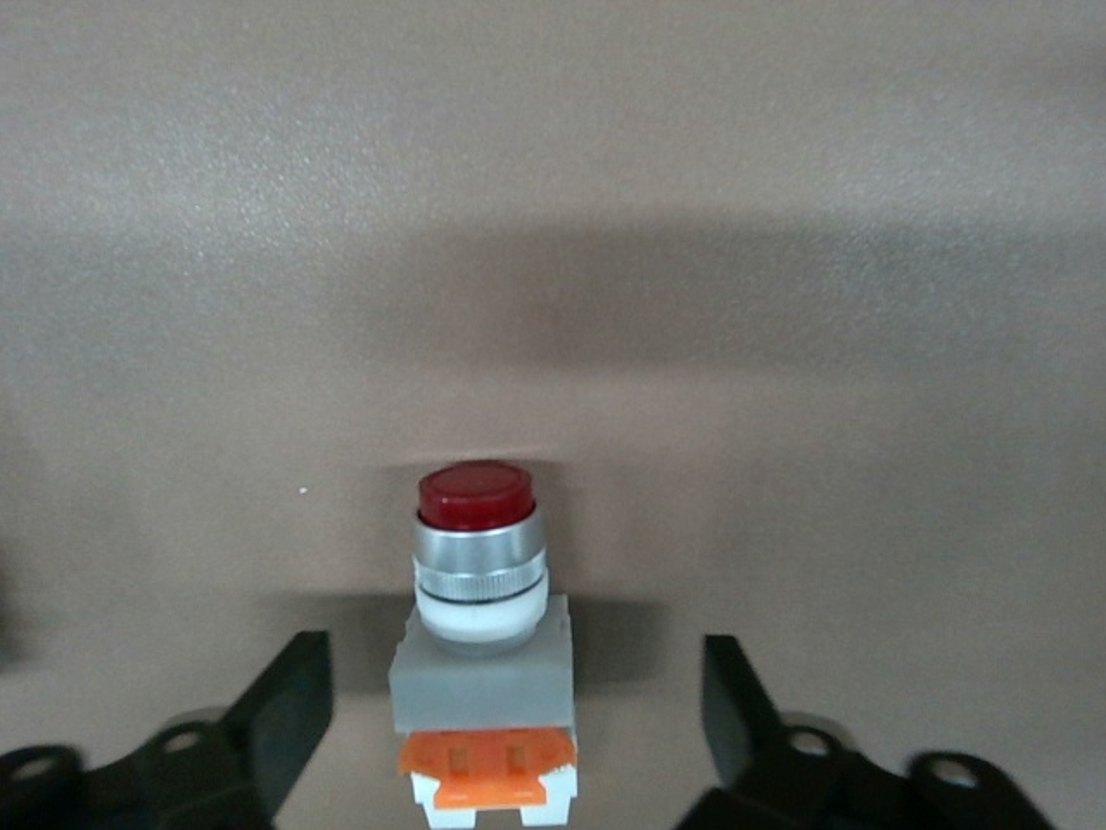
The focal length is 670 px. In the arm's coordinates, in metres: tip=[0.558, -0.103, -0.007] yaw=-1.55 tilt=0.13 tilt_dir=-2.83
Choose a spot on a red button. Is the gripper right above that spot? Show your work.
Red button: at (477, 642)
Spot straight below the gripper: (516, 675)
Offset right in the image ≈ -0.006 m
Offset up in the image ≈ 0.025 m
Image right, in the arm's axes = (cos(yaw), sin(yaw)) = (cos(-1.55), sin(-1.55)) = (0.021, -1.000)
Image up, in the arm's axes = (-sin(yaw), cos(yaw)) = (1.000, 0.021)
Move = offset right × image right + offset up × image up = -0.006 × (0.021, -1.000) + 0.025 × (1.000, 0.021) = (0.025, 0.007) m
Goal = tip + move = (0.558, -0.103) + (0.025, 0.007) = (0.583, -0.096) m
Length of the move = √(0.025² + 0.007²) = 0.026 m
Lined up (within 0.02 m)? 0.026 ≥ 0.02, so no
